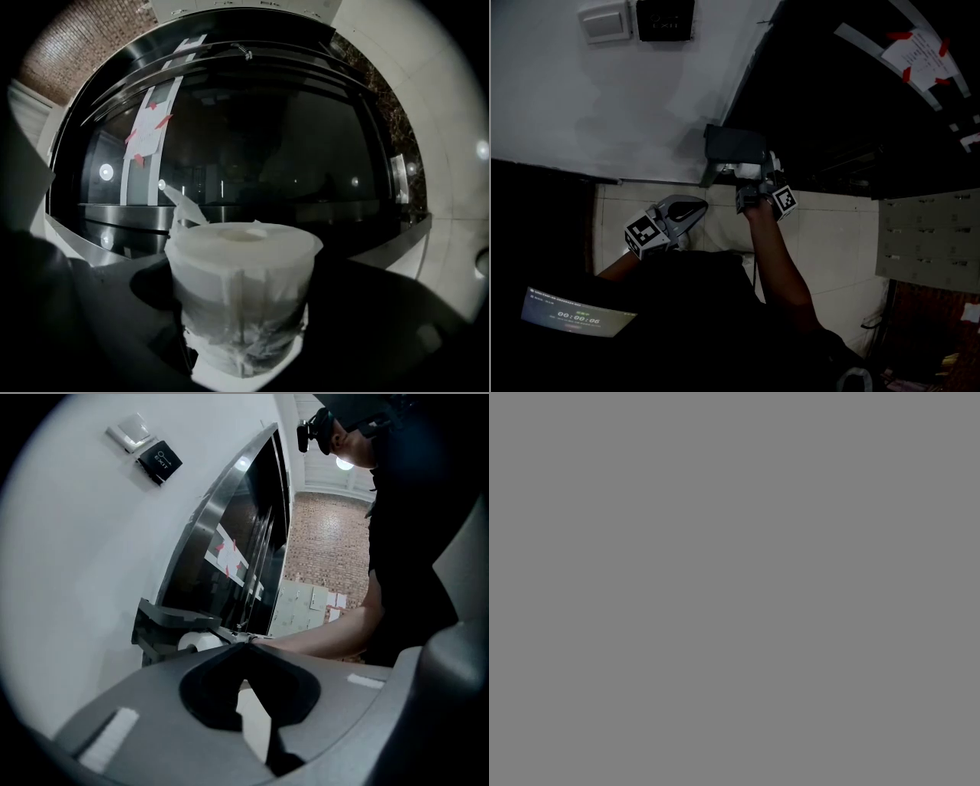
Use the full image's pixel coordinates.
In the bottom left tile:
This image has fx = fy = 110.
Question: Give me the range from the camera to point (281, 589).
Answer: 216.8 centimetres.

